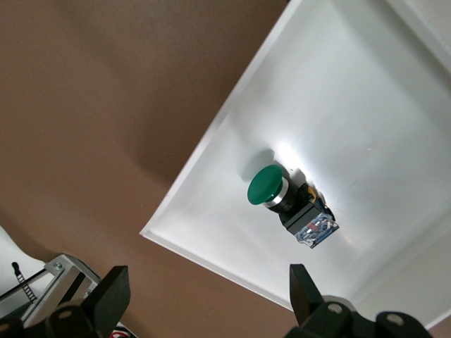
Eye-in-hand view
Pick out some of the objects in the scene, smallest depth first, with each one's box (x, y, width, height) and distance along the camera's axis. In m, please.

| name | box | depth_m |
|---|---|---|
| white plastic tray | [141, 0, 310, 326] | 0.216 |
| green push button switch | [247, 165, 36, 40] | 0.220 |

